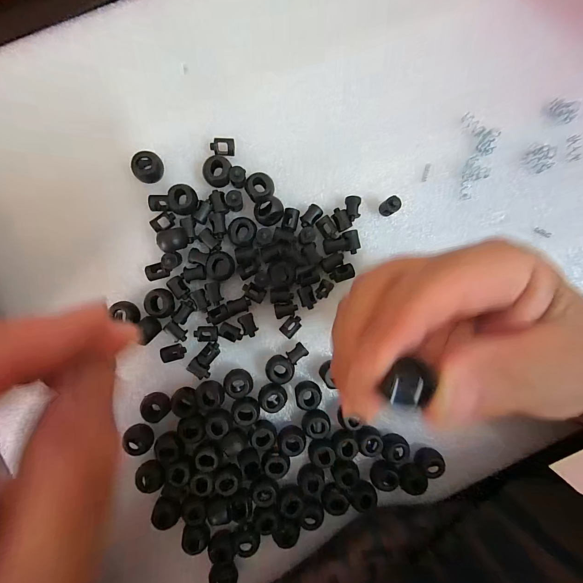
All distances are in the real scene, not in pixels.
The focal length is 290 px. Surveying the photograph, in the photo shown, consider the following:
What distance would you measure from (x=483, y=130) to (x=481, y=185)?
0.035 metres

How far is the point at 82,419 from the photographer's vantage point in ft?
0.232

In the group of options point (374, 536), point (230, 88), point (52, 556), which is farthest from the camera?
point (230, 88)

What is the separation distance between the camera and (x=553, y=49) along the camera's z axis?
0.698 ft

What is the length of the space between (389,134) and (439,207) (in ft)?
0.193

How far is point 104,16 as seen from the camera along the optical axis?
0.182 meters

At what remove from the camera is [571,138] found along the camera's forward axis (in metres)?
0.211

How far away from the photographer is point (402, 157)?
7.96 inches

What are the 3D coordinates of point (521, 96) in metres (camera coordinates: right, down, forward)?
(0.149, -0.127, 0.209)

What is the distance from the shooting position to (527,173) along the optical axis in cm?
20.9

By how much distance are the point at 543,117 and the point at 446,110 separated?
65 mm

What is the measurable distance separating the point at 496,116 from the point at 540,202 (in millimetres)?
64

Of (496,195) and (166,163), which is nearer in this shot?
(166,163)

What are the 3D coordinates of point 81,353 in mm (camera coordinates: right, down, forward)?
(-55, 16, 73)

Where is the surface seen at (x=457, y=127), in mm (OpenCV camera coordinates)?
(107, -107, 205)

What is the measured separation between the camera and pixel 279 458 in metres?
0.179

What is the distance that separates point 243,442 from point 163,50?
0.248 meters

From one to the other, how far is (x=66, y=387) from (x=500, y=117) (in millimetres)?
272

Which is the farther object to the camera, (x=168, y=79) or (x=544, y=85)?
(x=544, y=85)

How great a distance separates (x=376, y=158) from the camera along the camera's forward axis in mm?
201

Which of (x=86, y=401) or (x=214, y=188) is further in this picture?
(x=214, y=188)

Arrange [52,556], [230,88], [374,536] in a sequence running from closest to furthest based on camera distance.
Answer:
[52,556]
[374,536]
[230,88]

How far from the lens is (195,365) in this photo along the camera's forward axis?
6.94 inches
